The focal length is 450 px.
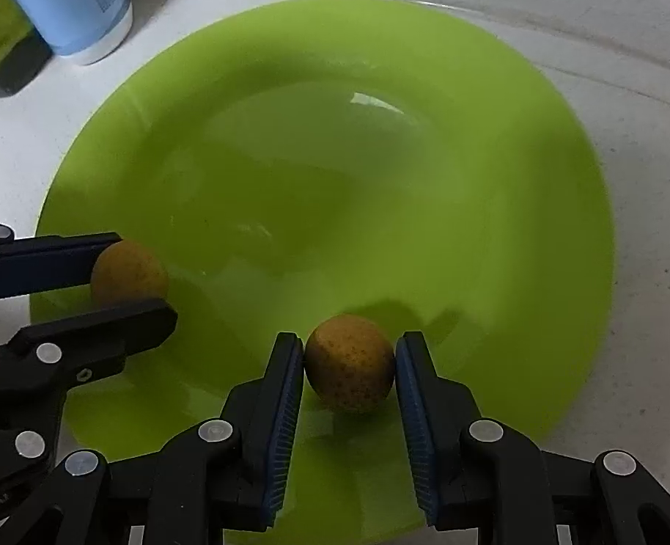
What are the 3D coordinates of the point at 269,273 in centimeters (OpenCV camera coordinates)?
(-2.3, 0.0, 15.6)

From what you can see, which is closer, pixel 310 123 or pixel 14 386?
pixel 14 386

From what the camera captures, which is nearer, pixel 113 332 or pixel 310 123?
pixel 113 332

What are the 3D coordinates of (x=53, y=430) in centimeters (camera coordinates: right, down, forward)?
(-6.5, 3.9, 8.6)

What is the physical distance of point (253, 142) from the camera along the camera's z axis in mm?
175

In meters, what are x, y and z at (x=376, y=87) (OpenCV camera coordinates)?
(0.017, -0.075, 0.174)

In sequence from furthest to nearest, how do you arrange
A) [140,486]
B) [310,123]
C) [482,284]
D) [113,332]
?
[310,123] → [482,284] → [113,332] → [140,486]

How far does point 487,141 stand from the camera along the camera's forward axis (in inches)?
6.04

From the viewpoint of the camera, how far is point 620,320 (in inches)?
5.33

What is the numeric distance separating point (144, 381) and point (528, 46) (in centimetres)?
21.8

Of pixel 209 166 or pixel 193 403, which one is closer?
pixel 193 403

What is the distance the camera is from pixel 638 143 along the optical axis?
157mm

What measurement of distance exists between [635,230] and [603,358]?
0.052 m

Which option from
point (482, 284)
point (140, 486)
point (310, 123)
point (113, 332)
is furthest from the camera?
point (310, 123)

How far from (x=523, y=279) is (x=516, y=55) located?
0.299 feet

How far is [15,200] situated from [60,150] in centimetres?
3.7

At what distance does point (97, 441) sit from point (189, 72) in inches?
6.17

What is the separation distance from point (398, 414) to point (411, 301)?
3.7 centimetres

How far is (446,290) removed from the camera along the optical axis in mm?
144

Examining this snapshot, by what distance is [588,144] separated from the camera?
137 mm

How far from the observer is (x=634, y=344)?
132 mm

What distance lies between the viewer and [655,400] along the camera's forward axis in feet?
0.405

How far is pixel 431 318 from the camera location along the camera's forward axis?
141 millimetres
